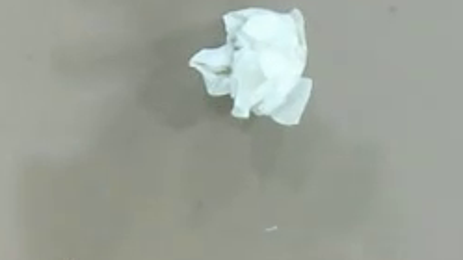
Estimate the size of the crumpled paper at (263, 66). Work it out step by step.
Actual size ~ 5.0 cm
Edge pixels: (190, 66), (305, 66)
Apparent size = 305 - 190 = 115 px
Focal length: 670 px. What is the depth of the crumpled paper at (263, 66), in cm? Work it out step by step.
Distance from the camera = focal length * actual size / apparent size = 670 * 5.0 / 115 = 29.1 cm
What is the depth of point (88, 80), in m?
0.286
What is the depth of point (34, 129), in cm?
28.3
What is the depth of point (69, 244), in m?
0.289
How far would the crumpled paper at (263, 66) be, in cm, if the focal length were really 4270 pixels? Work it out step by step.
Distance from the camera = focal length * actual size / apparent size = 4270 * 5.0 / 115 = 185.7 cm
